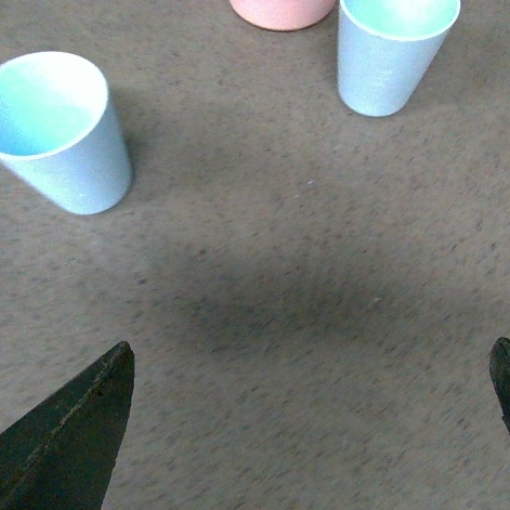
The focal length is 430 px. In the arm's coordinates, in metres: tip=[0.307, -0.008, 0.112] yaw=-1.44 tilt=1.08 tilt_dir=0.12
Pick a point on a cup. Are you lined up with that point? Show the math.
Cup: pixel (40, 114)
Going straight down, the gripper lands at: (279, 448)
Gap right in the image: about -0.155 m
Gap up in the image: about 0.181 m
Image right, in the arm's axes = (cos(yaw), sin(yaw)) = (cos(-1.44), sin(-1.44)) = (0.130, -0.991)
Image up, in the arm's axes = (-sin(yaw), cos(yaw)) = (0.991, 0.130)
Move = gap right * image right + gap up * image up = -0.155 * (0.130, -0.991) + 0.181 * (0.991, 0.130) = (0.159, 0.177) m
New position = tip + move = (0.307, -0.008) + (0.159, 0.177) = (0.466, 0.169) m
Distance to move = sqrt(0.159^2 + 0.177^2) = 0.238 m
Lined up (within 0.02 m)? 0.238 >= 0.02, so no
